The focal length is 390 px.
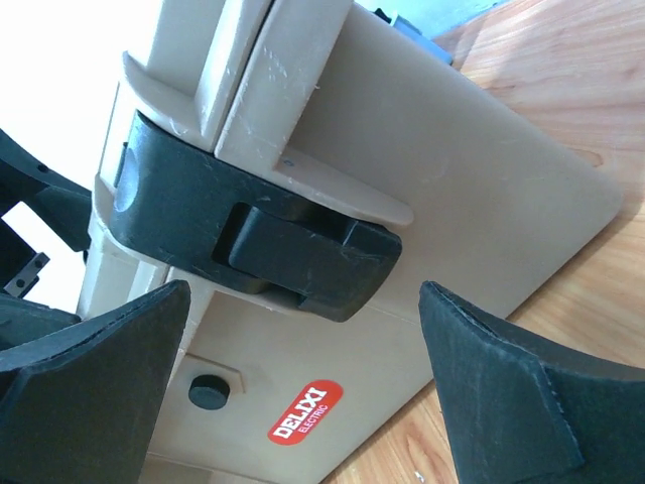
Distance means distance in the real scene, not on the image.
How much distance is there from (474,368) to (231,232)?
9.1cm

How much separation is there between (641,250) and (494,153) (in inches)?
3.07

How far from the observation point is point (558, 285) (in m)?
0.195

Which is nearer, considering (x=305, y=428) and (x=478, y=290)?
(x=478, y=290)

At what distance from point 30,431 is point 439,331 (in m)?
0.107

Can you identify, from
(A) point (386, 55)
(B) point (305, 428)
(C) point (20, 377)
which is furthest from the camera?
(B) point (305, 428)

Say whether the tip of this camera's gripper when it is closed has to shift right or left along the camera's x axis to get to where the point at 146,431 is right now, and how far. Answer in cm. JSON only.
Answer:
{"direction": "left", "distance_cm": 4.5}

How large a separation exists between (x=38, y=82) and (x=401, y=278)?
0.815 metres

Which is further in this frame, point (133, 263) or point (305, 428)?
point (305, 428)

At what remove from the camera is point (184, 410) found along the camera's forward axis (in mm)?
246

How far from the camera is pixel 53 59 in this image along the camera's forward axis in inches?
27.52

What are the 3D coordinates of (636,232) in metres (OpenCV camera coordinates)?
(0.138, -0.003, 0.169)

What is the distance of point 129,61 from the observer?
0.138 m

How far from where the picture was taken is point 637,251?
0.166 m

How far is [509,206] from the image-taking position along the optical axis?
0.553 ft

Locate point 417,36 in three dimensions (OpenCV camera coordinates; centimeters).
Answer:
(10.4, -21.4, 41.1)

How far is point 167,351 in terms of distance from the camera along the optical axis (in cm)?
13.0

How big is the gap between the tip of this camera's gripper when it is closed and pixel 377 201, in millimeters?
45

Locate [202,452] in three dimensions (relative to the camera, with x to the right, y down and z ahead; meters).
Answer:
(-0.084, 0.152, 0.277)

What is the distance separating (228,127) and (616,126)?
0.201m

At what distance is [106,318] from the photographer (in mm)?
104

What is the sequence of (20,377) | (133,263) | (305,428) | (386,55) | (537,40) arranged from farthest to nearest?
1. (537,40)
2. (305,428)
3. (133,263)
4. (386,55)
5. (20,377)

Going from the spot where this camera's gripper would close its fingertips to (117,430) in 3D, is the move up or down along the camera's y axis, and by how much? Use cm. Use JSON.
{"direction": "down", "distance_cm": 2.9}

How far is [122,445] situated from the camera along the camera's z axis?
102 millimetres

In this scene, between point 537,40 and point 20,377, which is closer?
point 20,377

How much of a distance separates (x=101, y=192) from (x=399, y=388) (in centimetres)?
19.9

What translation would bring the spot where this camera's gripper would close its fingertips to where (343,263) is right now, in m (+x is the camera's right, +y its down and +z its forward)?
(0.015, -0.010, 0.001)
